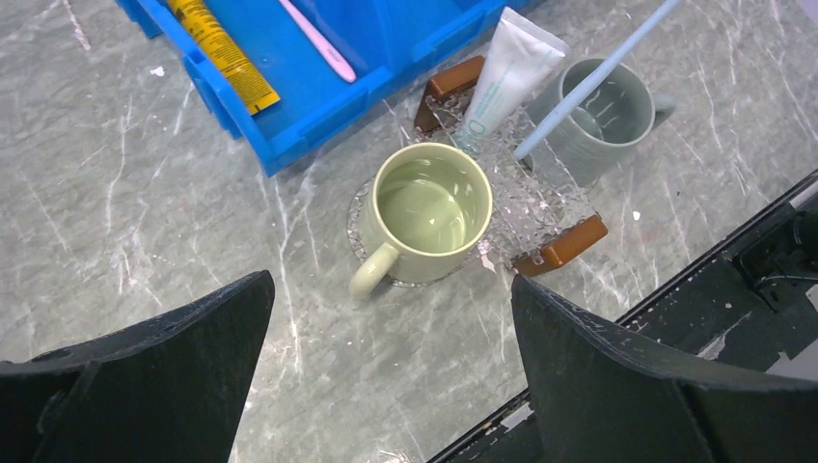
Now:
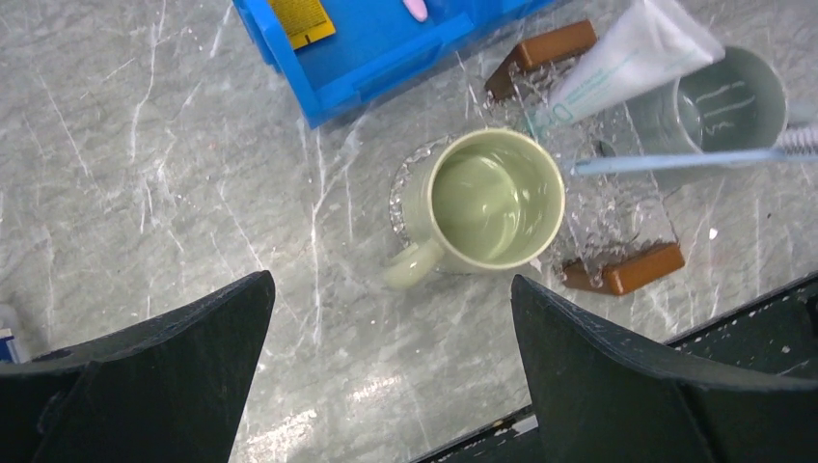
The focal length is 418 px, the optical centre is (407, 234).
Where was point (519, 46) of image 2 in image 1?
[430, 81]
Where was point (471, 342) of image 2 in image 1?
[445, 347]
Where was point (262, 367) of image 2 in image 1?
[249, 405]
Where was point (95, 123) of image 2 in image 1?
[72, 204]
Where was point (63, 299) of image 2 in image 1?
hidden
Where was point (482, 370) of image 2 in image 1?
[461, 373]
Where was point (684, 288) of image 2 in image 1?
[625, 266]
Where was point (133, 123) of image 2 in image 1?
[108, 199]
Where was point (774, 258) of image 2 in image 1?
[693, 227]
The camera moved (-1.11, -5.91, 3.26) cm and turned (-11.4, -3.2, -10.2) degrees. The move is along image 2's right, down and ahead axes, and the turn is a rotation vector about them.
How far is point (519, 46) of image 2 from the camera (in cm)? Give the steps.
Same point in image 1: (430, 81)
Lens distortion: small
Corrected for the turn = (430, 81) rotated by (11.4, 3.2, 10.2) degrees = (495, -13)
Disparity in y = -13 - 46 = -59 px
Pixels from centre = -13 - 234 = -247 px
Depth = (focal length * move down - pixels from centre * move ahead) / disparity = (418 * (-5.91) - (-247) * 3.26) / (-59) = (-2470.38 - (-805.22)) / (-59) = -1665.16 / (-59) = 28.2 cm
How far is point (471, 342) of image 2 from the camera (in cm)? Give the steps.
Same point in image 1: (445, 347)
Lens distortion: small
Corrected for the turn = (445, 347) rotated by (11.4, 3.2, 10.2) degrees = (454, 269)
Disparity in y = 269 - 342 = -73 px
Pixels from centre = 269 - 234 = 35 px
Depth = (focal length * move down - pixels from centre * move ahead) / disparity = (418 * (-5.91) - 35 * 3.26) / (-73) = (-2470.38 - 114.1) / (-73) = -2584.48 / (-73) = 35.4 cm
